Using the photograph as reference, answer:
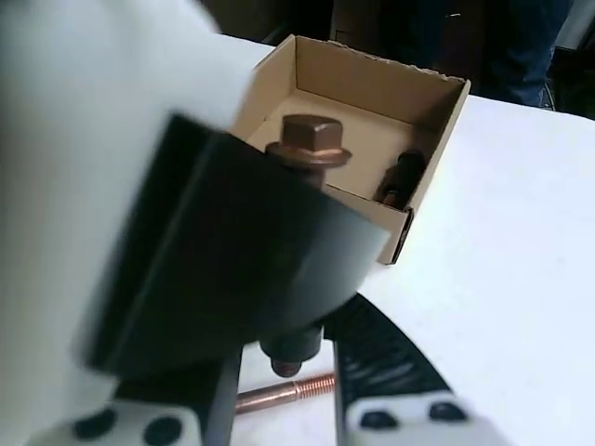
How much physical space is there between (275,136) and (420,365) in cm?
28.2

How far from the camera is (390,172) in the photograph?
0.33 m

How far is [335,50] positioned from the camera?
0.35 meters

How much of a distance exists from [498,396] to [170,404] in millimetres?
196

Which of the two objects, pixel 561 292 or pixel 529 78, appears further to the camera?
pixel 529 78

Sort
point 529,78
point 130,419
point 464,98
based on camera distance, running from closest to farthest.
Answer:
point 130,419, point 464,98, point 529,78

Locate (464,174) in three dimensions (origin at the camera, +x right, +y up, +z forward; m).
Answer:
(0.124, 0.039, 0.331)

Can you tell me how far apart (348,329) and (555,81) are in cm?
178.7

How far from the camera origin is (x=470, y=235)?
29.0 cm

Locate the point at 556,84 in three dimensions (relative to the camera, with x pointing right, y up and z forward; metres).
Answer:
(0.917, 0.511, 1.543)

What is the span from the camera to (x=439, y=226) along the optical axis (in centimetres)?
29.4

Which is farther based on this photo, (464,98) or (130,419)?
(464,98)

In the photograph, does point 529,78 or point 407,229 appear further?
point 529,78

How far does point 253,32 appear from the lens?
1.28 metres

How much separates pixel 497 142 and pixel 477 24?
792mm

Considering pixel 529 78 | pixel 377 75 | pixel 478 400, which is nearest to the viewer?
pixel 478 400

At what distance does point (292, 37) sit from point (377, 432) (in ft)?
1.13

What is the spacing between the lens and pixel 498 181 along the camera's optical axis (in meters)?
0.33

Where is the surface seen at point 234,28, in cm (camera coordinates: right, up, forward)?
(-20.2, 55.0, 118.6)

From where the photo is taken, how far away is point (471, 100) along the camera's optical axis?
1.308 feet

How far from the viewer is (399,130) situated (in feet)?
1.18

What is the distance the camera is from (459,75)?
108.5 centimetres

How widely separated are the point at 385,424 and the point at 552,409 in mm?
190
